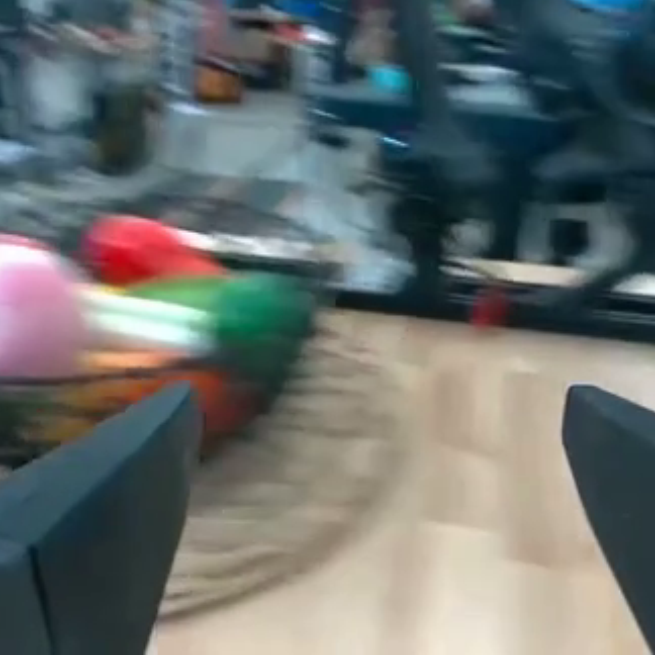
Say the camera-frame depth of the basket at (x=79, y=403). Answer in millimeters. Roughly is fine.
Maybe 335 millimetres.
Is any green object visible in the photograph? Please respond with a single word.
Yes
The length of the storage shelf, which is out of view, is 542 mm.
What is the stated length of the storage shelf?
The stated length of the storage shelf is 542 mm.
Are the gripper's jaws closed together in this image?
No, they are apart.
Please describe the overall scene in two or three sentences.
A wire basket holding several brightly coloured objects, including pink, red, green and orange ones, rests on a pale wood-patterned surface. Two dark gripper jaws extend into the view from the lower left and right. The background is cluttered, and much of the image is affected by motion blur.
